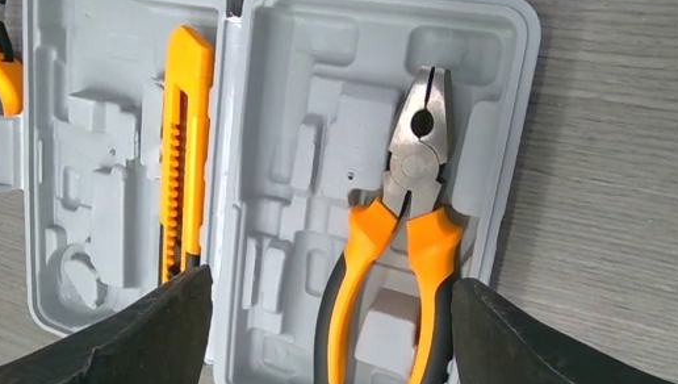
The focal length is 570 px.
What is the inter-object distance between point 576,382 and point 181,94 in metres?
0.227

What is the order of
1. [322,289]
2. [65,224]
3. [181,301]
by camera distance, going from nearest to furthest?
1. [181,301]
2. [322,289]
3. [65,224]

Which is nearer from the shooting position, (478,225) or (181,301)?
(181,301)

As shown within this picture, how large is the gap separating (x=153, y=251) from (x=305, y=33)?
0.142 meters

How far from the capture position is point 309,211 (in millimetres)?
258

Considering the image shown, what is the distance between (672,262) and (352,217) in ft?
0.408

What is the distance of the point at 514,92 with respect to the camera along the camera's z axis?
0.668 feet

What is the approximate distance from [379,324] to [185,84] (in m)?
0.137

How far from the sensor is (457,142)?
0.749 ft

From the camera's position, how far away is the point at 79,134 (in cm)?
30.6

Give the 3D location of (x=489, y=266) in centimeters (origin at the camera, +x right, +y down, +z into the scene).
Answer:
(5.8, 2.9, 21.9)

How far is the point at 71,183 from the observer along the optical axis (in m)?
0.316

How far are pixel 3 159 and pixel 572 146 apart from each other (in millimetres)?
285

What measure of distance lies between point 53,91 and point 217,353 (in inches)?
6.51

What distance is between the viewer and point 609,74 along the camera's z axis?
213 mm

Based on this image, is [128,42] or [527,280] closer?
[527,280]

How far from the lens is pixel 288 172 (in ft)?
0.853

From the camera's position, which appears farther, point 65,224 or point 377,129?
point 65,224

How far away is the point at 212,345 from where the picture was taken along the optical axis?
0.282 meters

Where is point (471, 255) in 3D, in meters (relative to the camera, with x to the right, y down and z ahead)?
(0.053, 0.026, 0.226)

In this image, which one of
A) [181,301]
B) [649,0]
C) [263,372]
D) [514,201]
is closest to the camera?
[181,301]

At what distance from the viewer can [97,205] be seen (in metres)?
0.300

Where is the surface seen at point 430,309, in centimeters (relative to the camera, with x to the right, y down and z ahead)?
(3.7, 4.8, 23.0)
